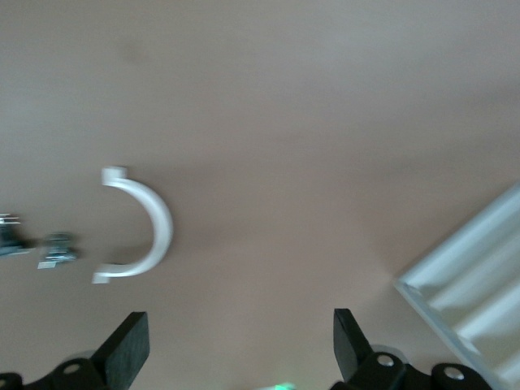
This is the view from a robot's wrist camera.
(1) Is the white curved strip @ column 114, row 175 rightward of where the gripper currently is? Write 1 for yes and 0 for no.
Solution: 0
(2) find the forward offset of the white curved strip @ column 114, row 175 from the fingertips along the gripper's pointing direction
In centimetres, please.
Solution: 32 cm
